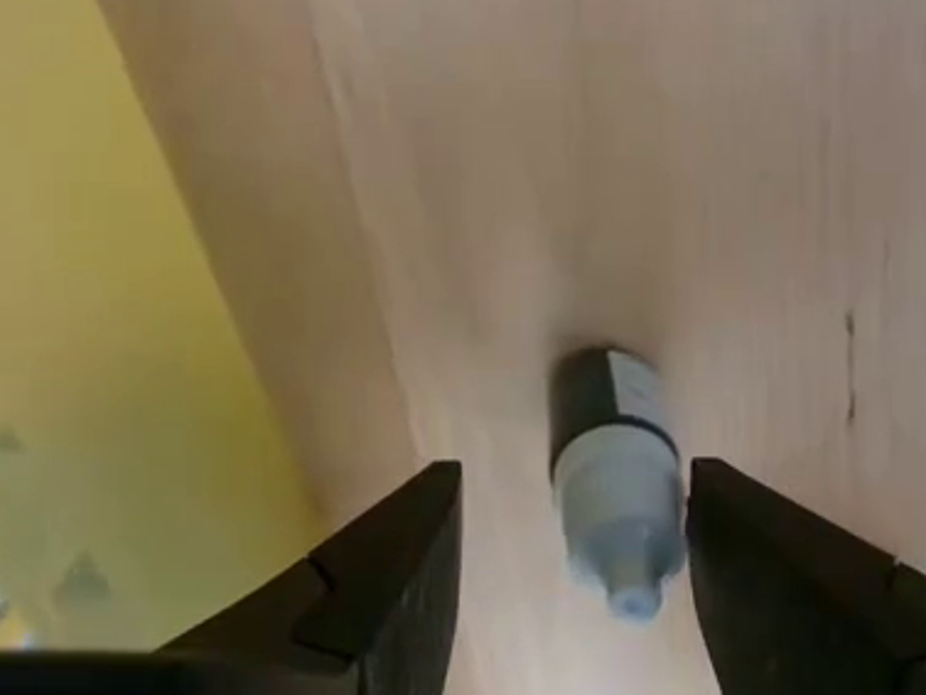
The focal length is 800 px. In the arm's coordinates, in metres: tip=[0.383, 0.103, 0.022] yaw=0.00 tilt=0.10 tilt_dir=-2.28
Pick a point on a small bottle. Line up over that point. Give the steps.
Small bottle: at (612, 445)
Where the gripper would land: (581, 496)
Error right in the picture ≈ 0.004 m
Error up in the picture ≈ 0.007 m
Picture right, in the arm's axes = (cos(yaw), sin(yaw)) = (cos(0.00), sin(0.00)) = (1.000, 0.000)
Picture up, in the arm's axes = (-sin(yaw), cos(yaw)) = (0.000, 1.000)
Move = error right × picture right + error up × picture up = 0.004 × (1.000, 0.000) + 0.007 × (0.000, 1.000) = (0.004, 0.007) m
Target = tip + move = (0.383, 0.103) + (0.004, 0.007) = (0.387, 0.110) m
Length of the move = √(0.004² + 0.007²) = 0.008 m
Already lined up (within 0.02 m)? 0.008 < 0.02, so yes
